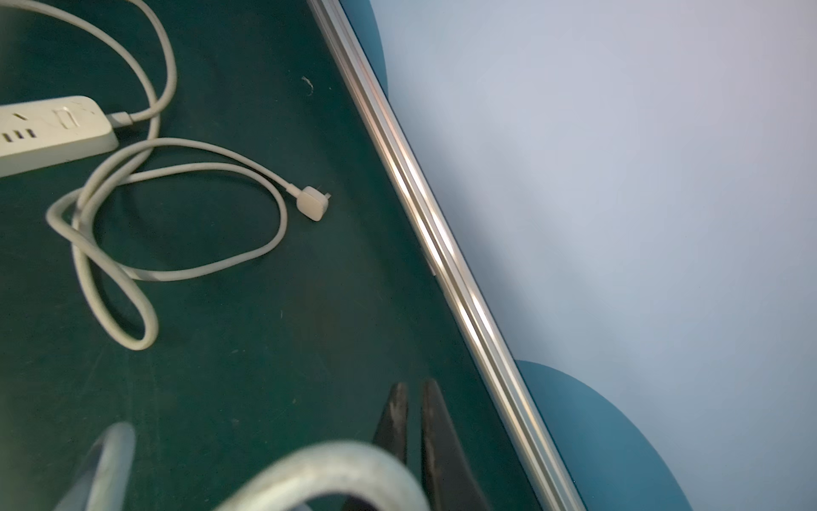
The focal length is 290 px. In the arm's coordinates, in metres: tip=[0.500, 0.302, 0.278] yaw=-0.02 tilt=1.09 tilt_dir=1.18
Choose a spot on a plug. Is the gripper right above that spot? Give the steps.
Plug: at (313, 203)
Going straight down, the gripper lands at: (256, 407)
Offset right in the picture: about 0.006 m
Offset up in the picture: about 0.206 m
Picture right, in the arm's axes = (cos(yaw), sin(yaw)) = (cos(-0.02), sin(-0.02)) = (1.000, -0.020)
Picture up, in the arm's axes = (-sin(yaw), cos(yaw)) = (0.020, 1.000)
Move = offset right * picture right + offset up * picture up = 0.006 * (1.000, -0.020) + 0.206 * (0.020, 1.000) = (0.010, 0.206) m
New position = tip + move = (0.500, 0.302) + (0.010, 0.206) = (0.510, 0.508) m
Length of the move = sqrt(0.010^2 + 0.206^2) = 0.206 m
Lined up (within 0.02 m)? 0.206 >= 0.02, so no
